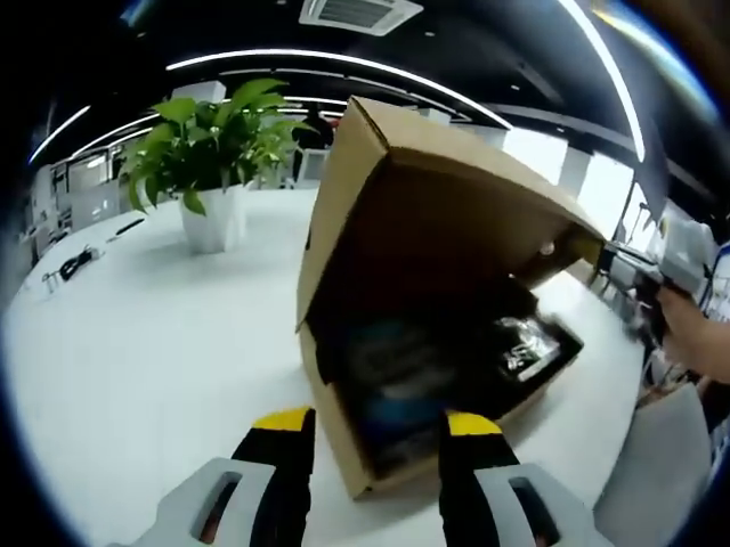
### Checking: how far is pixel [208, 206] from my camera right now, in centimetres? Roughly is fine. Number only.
33

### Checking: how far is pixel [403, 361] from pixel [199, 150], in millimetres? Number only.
427

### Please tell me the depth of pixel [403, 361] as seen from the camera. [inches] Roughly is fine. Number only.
8

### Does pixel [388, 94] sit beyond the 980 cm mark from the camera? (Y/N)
N

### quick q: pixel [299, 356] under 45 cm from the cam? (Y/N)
Y

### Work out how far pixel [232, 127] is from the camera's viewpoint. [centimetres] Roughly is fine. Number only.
27

